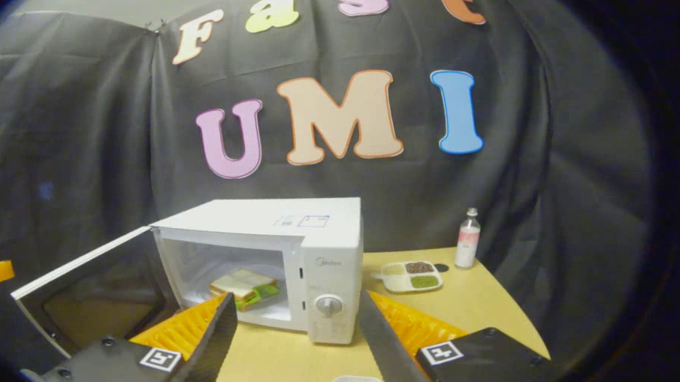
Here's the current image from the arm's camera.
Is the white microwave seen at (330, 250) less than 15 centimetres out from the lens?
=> no
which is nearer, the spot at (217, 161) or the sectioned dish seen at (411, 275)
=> The sectioned dish seen at (411, 275) sits closer.
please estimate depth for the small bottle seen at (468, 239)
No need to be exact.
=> The small bottle seen at (468, 239) sits about 58 centimetres away.
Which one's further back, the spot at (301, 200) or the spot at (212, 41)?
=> It would be the spot at (212, 41).
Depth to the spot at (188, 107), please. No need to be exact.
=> 74 centimetres or so.
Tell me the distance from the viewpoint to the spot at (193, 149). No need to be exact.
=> 77 centimetres from the camera.
